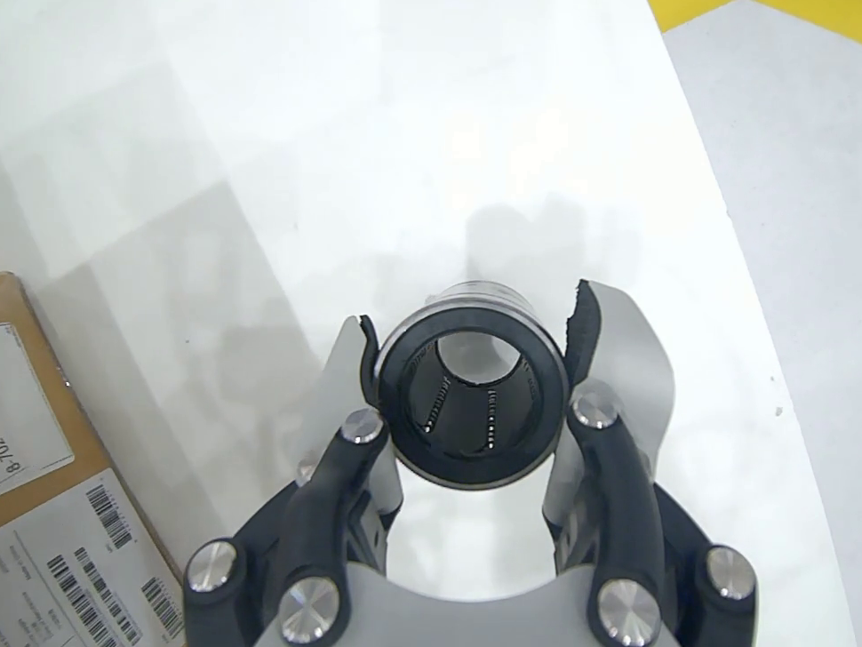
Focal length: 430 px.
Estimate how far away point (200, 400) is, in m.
0.207
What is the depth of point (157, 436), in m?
0.213
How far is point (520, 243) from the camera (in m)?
0.177
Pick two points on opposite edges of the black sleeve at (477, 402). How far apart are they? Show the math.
Real span ≈ 4.8 cm
Endpoints: (427, 306), (518, 480)
Span in pixels = √((518 − 427)² + (480 − 306)²) = 196 px
